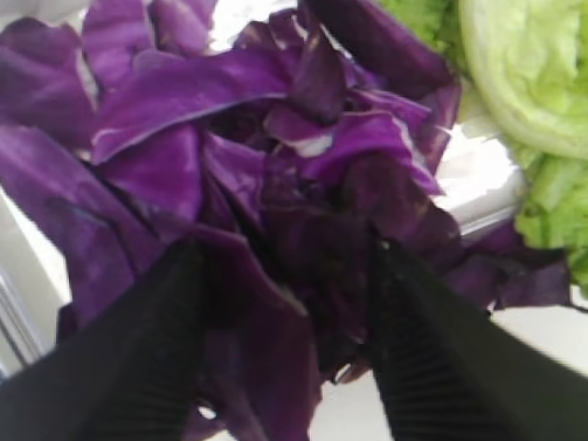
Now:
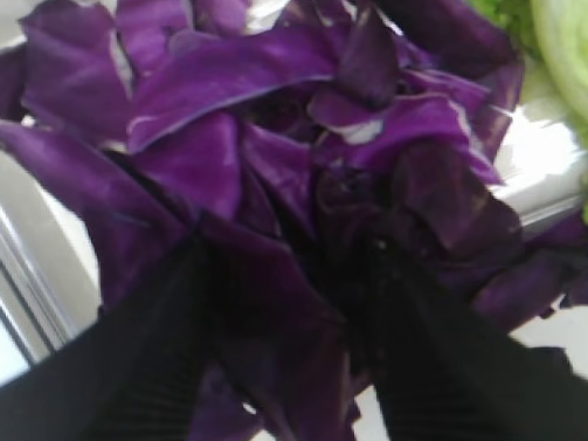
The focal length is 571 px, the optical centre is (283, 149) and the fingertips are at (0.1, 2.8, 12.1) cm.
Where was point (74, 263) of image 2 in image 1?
[36, 268]
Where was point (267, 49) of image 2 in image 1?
[225, 69]
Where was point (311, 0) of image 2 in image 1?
[267, 25]
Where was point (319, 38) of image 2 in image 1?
[274, 59]
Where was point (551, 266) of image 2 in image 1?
[486, 270]
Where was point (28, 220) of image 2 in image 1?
out of view
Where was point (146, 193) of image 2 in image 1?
[113, 198]
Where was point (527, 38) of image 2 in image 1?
[462, 62]
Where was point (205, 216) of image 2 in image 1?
[166, 219]
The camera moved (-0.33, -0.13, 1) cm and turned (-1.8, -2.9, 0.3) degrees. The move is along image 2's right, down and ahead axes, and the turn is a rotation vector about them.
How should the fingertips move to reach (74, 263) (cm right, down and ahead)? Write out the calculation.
Match in image 1: (36, 268)
Lens distortion: small, but there's too little parallax to triangulate reliably
Depth ≈ 16.5 cm
Right of the camera = (x − centre x) × depth / focal length = (74 − 283) × 16.5 / 571 = -6.0 cm
Down from the camera = (y − centre y) × depth / focal length = (263 − 149) × 16.5 / 571 = 3.3 cm
From the fingertips = (right, down, depth) − fingertips = (-6.0, 3.3, 16.5) − (0.1, 2.8, 12.1) = (-6.1, 0.5, 4.4) cm
Between the fingers? no
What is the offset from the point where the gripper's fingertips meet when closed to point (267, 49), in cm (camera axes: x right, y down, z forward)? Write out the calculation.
Match in image 1: (225, 69)
Lens distortion: small, but there's too little parallax to triangulate reliably
Depth ≈ 11.7 cm
Right of the camera = (x − centre x) × depth / focal length = (267 − 283) × 11.7 / 571 = -0.3 cm
Down from the camera = (y − centre y) × depth / focal length = (49 − 149) × 11.7 / 571 = -2.0 cm
From the fingertips = (right, down, depth) − fingertips = (-0.3, -2.0, 11.7) − (0.1, 2.8, 12.1) = (-0.4, -4.8, -0.4) cm
Between the fingers? no
